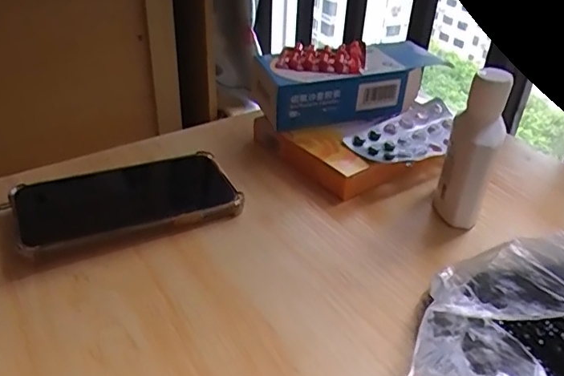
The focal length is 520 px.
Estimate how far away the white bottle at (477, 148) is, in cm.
36.2
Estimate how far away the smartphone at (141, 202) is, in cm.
38.9
